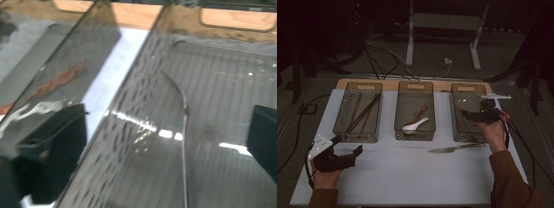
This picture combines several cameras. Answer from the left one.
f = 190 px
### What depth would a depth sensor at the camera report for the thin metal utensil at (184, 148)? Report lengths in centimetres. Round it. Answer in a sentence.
The camera's distance to the thin metal utensil at (184, 148) comes out to 19 centimetres.

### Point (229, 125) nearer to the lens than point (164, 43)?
yes

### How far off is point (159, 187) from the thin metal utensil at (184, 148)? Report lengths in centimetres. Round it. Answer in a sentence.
Measured in 3D, the distance from the thin metal utensil at (184, 148) to point (159, 187) is 5 centimetres.

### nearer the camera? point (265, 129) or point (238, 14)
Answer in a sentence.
Weighing point (265, 129) against point (238, 14) for camera distance, the nearer is point (265, 129).

